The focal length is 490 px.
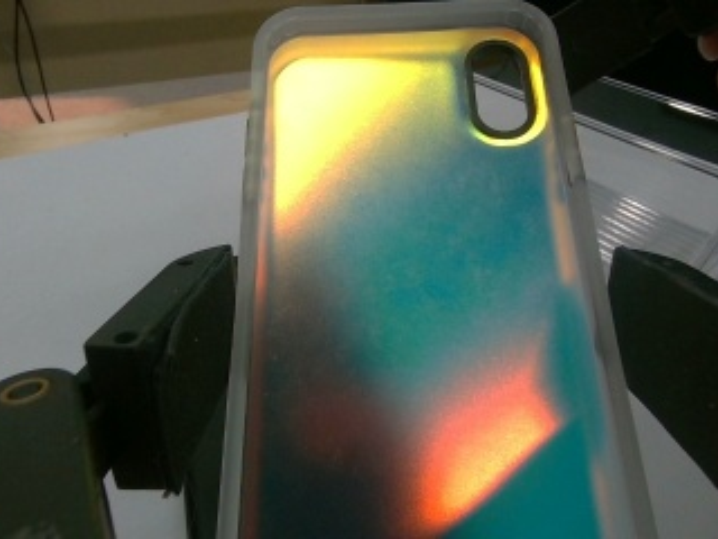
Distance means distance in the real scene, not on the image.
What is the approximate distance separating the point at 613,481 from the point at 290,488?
53mm

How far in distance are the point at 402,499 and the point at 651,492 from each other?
0.144 metres

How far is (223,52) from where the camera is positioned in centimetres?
148.4

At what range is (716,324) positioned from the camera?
0.070 meters

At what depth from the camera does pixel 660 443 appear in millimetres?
190

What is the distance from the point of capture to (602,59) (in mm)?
148

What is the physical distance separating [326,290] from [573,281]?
0.146ft

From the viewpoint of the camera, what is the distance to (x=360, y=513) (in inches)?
3.10

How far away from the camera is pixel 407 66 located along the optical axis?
10.2 centimetres

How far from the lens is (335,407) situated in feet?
0.275

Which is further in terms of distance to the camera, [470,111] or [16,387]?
[470,111]

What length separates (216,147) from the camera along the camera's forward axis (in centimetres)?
36.2

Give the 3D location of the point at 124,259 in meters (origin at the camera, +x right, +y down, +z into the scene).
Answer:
(-0.121, -0.005, 0.253)

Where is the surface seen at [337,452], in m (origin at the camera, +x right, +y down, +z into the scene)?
(-0.004, 0.031, 0.082)

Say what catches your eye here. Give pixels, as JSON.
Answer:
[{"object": "clear plastic tray", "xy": [703, 158]}]

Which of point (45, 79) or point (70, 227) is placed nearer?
point (70, 227)

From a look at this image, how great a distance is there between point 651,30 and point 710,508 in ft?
0.537

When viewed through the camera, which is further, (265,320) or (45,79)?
(45,79)
